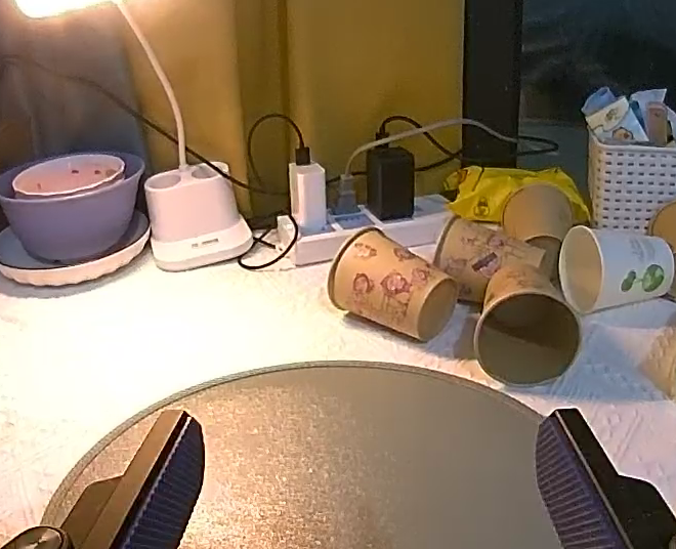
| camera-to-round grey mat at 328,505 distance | 32.8 centimeters |
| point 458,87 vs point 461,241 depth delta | 12.5 centimeters |
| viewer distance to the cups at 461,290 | 49.8 centimeters |
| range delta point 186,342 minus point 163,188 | -13.0 centimeters |
